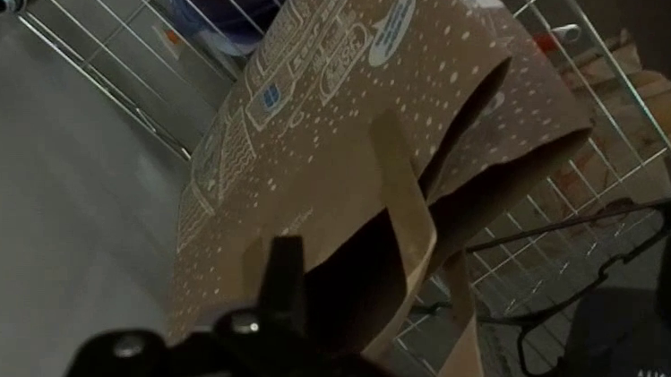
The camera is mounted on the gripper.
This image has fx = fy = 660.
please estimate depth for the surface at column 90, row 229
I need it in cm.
I'd estimate 79.1 centimetres.
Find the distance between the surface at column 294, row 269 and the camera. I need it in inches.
It's roughly 5.6 inches from the lens.
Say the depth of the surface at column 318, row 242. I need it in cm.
It's 37.0 centimetres away.
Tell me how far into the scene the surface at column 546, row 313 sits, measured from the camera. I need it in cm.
Somewhere near 82.9 centimetres.
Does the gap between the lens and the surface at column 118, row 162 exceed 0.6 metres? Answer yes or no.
Yes.
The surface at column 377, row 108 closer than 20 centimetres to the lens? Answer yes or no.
No.
